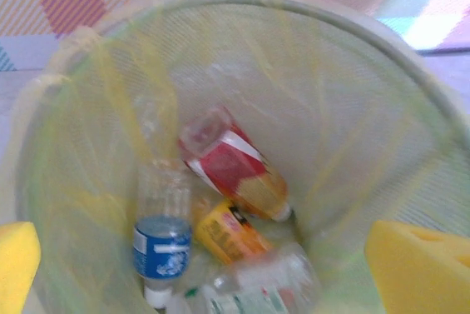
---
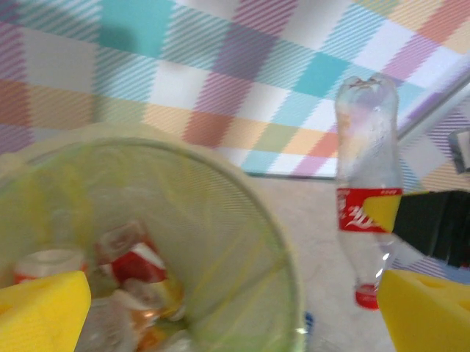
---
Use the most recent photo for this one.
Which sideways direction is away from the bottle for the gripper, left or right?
left
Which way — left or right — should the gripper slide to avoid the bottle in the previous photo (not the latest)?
right
